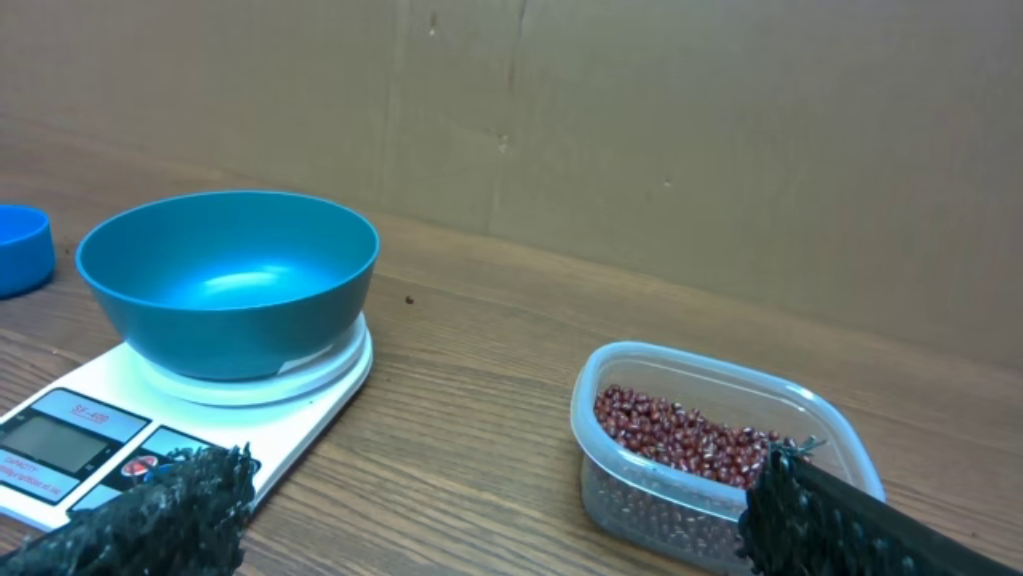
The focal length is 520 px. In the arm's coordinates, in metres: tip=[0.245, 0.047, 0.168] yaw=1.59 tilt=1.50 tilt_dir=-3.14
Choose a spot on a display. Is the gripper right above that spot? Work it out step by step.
Display: pixel (43, 439)
Where the gripper would land: below the image
Gap right in the image ~ -0.223 m
Gap up in the image ~ 0.133 m
Image right, in the arm's axes = (cos(yaw), sin(yaw)) = (cos(1.59), sin(1.59)) = (-0.019, 1.000)
Image up, in the arm's axes = (-sin(yaw), cos(yaw)) = (-1.000, -0.019)
Move = gap right * image right + gap up * image up = -0.223 * (-0.019, 1.000) + 0.133 * (-1.000, -0.019) = (-0.129, -0.226) m
Goal = tip + move = (0.245, 0.047) + (-0.129, -0.226) = (0.116, -0.179) m
Length of the move = sqrt((-0.129)**2 + (-0.226)**2) = 0.260 m
Lined up (within 0.02 m)? 0.260 >= 0.02, so no
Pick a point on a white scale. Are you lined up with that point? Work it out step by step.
White scale: pixel (98, 429)
Where the gripper would land: below the image
Gap right in the image ~ -0.201 m
Gap up in the image ~ 0.142 m
Image right, in the arm's axes = (cos(yaw), sin(yaw)) = (cos(1.59), sin(1.59)) = (-0.019, 1.000)
Image up, in the arm's axes = (-sin(yaw), cos(yaw)) = (-1.000, -0.019)
Move = gap right * image right + gap up * image up = -0.201 * (-0.019, 1.000) + 0.142 * (-1.000, -0.019) = (-0.138, -0.204) m
Goal = tip + move = (0.245, 0.047) + (-0.138, -0.204) = (0.107, -0.157) m
Length of the move = sqrt((-0.138)**2 + (-0.204)**2) = 0.246 m
Lined up (within 0.02 m)? 0.246 >= 0.02, so no
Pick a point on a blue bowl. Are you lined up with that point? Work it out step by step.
Blue bowl: pixel (226, 272)
Where the gripper would land: below the image
Gap right in the image ~ -0.192 m
Gap up in the image ~ 0.277 m
Image right, in the arm's axes = (cos(yaw), sin(yaw)) = (cos(1.59), sin(1.59)) = (-0.019, 1.000)
Image up, in the arm's axes = (-sin(yaw), cos(yaw)) = (-1.000, -0.019)
Move = gap right * image right + gap up * image up = -0.192 * (-0.019, 1.000) + 0.277 * (-1.000, -0.019) = (-0.273, -0.197) m
Goal = tip + move = (0.245, 0.047) + (-0.273, -0.197) = (-0.028, -0.150) m
Length of the move = sqrt((-0.273)**2 + (-0.197)**2) = 0.337 m
Lined up (within 0.02 m)? 0.337 >= 0.02, so no
